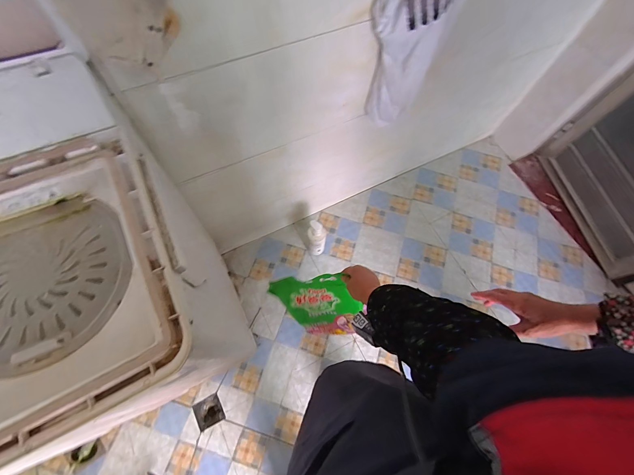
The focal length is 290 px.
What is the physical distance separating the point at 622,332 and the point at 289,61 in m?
0.97

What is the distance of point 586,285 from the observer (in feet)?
4.18

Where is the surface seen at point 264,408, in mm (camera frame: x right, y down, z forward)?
(-200, 647, 1106)

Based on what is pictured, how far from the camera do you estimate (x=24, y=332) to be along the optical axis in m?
0.39

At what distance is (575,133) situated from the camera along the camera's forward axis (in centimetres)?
135.3

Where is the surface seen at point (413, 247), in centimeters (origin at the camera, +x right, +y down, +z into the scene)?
(45.0, 4.8, 136.3)

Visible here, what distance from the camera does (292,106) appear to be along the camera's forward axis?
986 mm

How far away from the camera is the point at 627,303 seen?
1.272 feet

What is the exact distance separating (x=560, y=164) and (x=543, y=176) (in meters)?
0.09

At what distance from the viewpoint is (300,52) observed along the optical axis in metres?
0.86

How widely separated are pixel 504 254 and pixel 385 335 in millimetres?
1189

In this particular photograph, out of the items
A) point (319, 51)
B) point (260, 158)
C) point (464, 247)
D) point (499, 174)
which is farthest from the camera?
point (499, 174)

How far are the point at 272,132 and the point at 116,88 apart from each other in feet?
1.96

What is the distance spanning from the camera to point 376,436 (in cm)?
32.6

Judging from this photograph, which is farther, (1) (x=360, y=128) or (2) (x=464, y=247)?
(2) (x=464, y=247)

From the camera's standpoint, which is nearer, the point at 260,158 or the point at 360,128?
the point at 360,128

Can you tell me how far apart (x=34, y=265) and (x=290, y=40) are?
2.365 feet

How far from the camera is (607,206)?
49.35 inches

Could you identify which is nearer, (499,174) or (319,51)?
(319,51)

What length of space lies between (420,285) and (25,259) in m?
1.24

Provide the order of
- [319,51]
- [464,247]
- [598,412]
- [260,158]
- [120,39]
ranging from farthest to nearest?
[464,247], [260,158], [319,51], [120,39], [598,412]

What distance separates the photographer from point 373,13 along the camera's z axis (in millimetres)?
630

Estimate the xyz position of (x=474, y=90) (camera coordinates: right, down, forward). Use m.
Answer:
(0.702, -0.653, 1.301)
